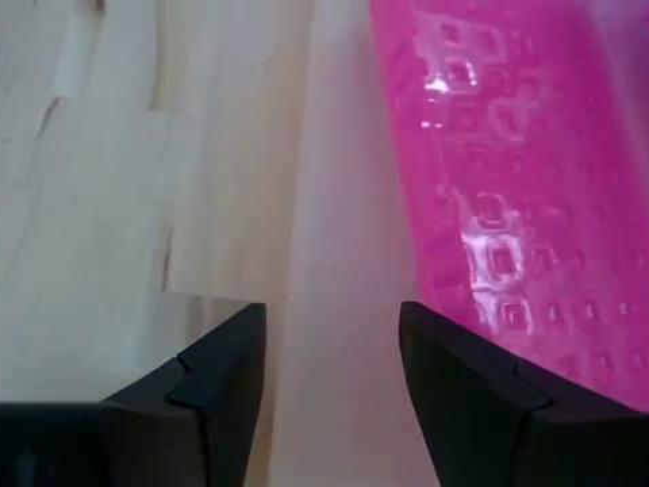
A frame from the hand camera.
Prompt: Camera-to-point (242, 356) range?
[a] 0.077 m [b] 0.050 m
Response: a

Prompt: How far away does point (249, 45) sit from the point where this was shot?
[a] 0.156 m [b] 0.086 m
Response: a

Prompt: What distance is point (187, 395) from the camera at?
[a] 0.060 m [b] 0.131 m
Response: a

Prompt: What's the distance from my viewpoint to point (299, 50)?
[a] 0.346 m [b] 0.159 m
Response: b

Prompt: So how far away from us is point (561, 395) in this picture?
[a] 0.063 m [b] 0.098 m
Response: a

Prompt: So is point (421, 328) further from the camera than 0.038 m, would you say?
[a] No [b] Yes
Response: b

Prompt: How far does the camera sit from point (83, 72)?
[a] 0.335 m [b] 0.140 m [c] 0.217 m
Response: b

